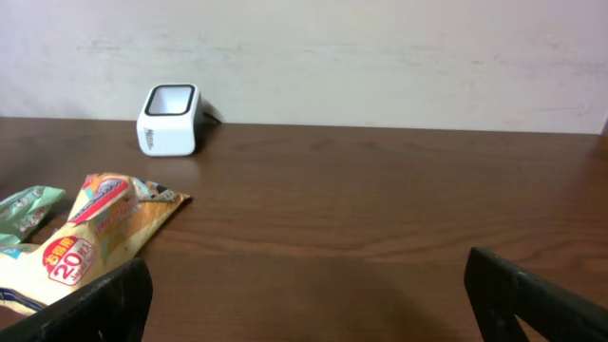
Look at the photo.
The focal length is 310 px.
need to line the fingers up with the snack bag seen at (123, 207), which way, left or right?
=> Left
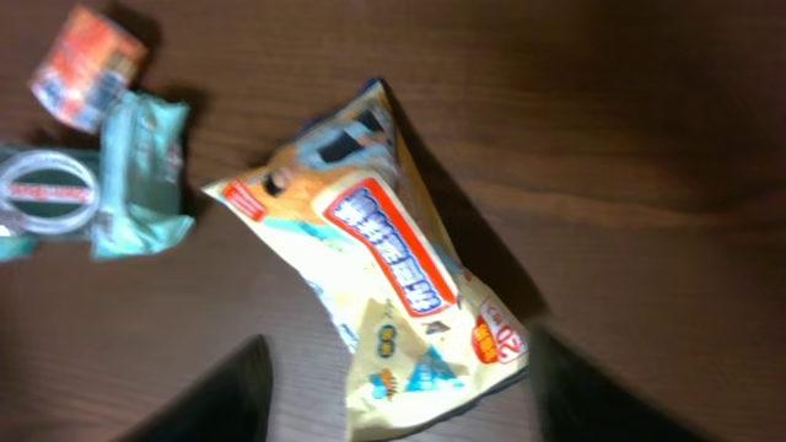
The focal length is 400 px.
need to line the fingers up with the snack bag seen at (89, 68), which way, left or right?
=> Left
